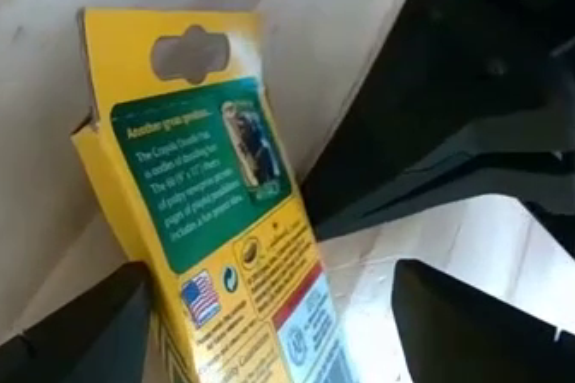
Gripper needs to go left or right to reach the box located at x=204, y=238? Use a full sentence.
The box located at x=204, y=238 lies to the gripper's left.
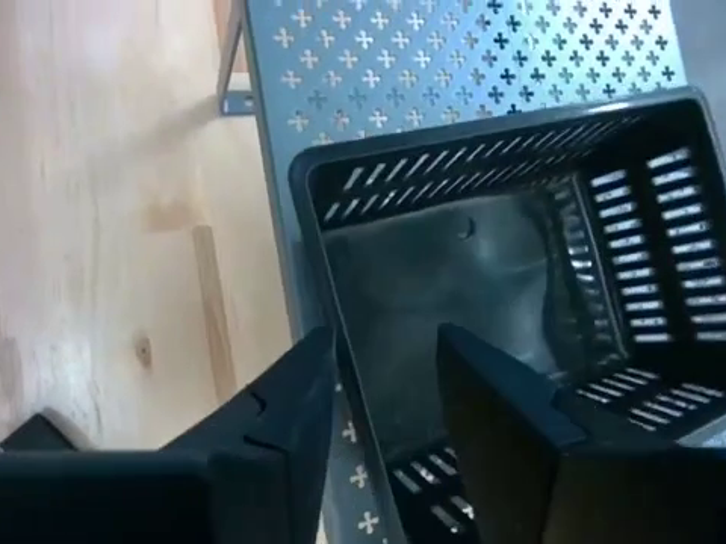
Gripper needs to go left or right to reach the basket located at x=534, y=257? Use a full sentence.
The basket located at x=534, y=257 lies to the gripper's right.
